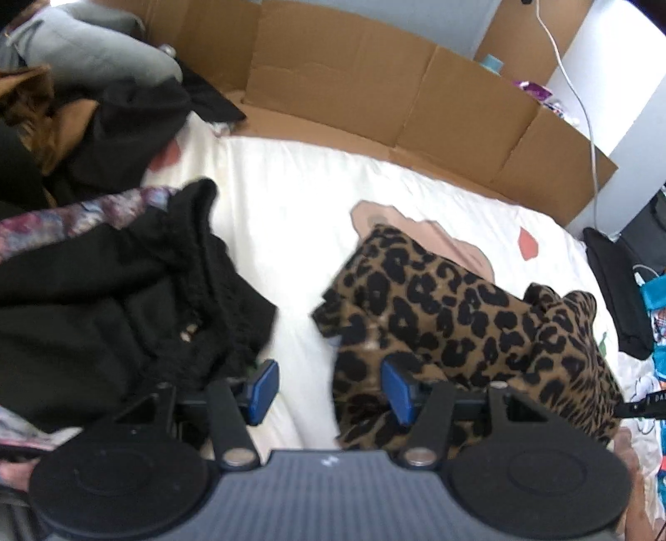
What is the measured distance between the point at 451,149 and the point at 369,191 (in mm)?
234

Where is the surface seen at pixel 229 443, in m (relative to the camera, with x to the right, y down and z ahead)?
(-0.023, 0.035, 0.064)

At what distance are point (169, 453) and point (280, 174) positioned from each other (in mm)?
326

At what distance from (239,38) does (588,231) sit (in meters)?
0.759

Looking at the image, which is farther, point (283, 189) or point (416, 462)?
point (283, 189)

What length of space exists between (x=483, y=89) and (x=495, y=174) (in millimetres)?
164

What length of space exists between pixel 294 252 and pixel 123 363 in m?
0.176

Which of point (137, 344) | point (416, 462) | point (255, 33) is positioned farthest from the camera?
point (255, 33)

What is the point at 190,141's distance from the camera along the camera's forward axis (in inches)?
11.09

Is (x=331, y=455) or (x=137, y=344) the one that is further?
(x=137, y=344)

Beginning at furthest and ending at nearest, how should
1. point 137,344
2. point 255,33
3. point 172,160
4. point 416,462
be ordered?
1. point 255,33
2. point 172,160
3. point 137,344
4. point 416,462

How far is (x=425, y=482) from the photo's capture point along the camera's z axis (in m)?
0.050

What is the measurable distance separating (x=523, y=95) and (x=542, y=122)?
0.057m

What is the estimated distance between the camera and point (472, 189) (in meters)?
0.487

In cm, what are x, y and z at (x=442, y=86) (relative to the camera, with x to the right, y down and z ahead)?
(17.9, -32.3, 37.6)

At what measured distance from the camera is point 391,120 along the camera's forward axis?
1.486 feet

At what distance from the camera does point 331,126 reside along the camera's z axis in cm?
48.7

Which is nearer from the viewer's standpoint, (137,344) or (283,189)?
(137,344)

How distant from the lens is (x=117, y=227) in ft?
0.634

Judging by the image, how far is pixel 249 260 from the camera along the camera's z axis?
26.0 centimetres

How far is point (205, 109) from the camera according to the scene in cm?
34.7

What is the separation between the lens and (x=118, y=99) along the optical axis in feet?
0.649

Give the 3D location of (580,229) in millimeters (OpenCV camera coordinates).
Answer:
(538, -138, 483)
